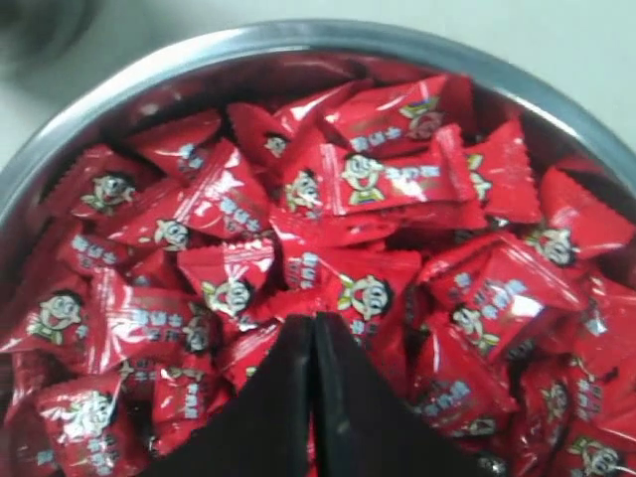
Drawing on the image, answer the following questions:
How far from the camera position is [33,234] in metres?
0.153

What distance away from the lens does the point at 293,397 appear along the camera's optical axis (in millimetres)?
79

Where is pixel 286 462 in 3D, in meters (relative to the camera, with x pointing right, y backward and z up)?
(-0.004, -0.061, -0.030)

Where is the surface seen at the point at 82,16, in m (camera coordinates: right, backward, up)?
(-0.076, -0.161, 0.066)

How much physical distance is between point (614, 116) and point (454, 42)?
0.071 meters

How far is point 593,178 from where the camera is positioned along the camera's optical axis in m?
0.133

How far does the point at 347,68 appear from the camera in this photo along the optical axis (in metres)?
0.137

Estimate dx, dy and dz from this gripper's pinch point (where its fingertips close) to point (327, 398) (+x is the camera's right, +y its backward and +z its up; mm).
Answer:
(2, 39, 2)

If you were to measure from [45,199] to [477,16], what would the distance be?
146 millimetres

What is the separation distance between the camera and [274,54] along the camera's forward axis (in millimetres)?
132

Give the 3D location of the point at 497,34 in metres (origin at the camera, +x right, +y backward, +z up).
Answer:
(0.058, -0.160, 0.059)

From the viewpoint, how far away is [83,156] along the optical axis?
14.3 centimetres

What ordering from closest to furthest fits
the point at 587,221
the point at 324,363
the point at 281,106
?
the point at 324,363, the point at 587,221, the point at 281,106

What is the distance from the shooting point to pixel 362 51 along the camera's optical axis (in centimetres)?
13.0

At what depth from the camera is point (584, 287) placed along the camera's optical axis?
0.470 feet

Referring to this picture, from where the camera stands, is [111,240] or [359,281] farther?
[111,240]

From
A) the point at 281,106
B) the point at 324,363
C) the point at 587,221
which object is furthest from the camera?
the point at 281,106

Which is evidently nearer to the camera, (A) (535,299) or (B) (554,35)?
(A) (535,299)

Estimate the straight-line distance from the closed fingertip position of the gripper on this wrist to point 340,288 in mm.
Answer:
25

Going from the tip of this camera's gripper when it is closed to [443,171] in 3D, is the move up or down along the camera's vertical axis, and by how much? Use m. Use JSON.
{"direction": "up", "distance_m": 0.044}

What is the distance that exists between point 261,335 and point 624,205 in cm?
11.1

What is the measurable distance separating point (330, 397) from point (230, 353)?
8.8 cm

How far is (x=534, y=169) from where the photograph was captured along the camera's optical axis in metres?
0.145

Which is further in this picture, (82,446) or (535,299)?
(82,446)

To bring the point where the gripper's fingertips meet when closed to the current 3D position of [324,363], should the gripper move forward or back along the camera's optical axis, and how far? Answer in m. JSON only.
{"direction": "back", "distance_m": 0.028}

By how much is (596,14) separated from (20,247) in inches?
7.66

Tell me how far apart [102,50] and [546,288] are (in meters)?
0.161
